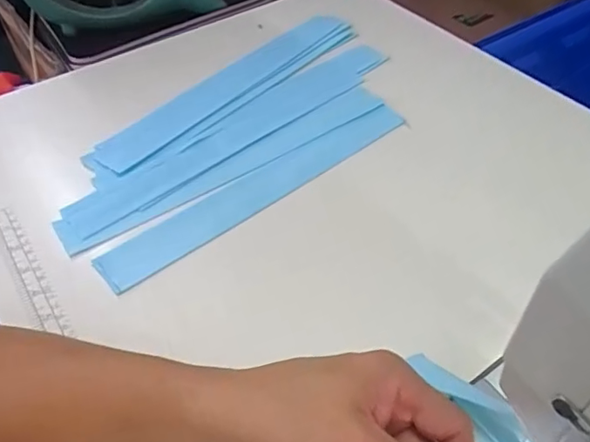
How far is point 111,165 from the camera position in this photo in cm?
46.2

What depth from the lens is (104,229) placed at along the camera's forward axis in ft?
1.378

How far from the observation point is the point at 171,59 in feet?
2.024

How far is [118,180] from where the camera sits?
1.488ft

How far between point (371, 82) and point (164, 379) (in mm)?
401

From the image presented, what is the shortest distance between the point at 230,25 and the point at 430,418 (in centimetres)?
52.8

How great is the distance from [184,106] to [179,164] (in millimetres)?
79

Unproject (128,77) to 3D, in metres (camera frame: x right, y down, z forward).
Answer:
(-0.186, -0.162, 0.592)

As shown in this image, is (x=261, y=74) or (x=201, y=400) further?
(x=261, y=74)

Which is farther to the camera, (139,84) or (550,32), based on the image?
(550,32)

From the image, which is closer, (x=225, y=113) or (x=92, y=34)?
(x=225, y=113)

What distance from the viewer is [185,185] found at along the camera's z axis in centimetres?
45.3

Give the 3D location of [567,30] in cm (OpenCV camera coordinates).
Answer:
(47.9, -33.5, 92.8)

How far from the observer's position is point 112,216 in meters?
0.430

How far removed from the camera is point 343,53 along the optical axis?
1.925 ft

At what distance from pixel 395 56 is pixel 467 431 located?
43.8cm

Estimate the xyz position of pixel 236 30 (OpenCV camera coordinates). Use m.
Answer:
(-0.070, -0.230, 0.637)

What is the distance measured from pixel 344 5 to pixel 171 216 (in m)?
0.376

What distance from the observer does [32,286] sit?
0.388m

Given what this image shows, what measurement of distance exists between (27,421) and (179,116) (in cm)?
31.2

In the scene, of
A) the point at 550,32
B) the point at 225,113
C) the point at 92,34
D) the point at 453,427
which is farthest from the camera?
the point at 550,32

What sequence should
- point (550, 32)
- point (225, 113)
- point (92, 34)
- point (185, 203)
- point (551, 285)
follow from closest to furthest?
point (551, 285) → point (185, 203) → point (225, 113) → point (92, 34) → point (550, 32)

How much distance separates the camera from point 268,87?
540 mm
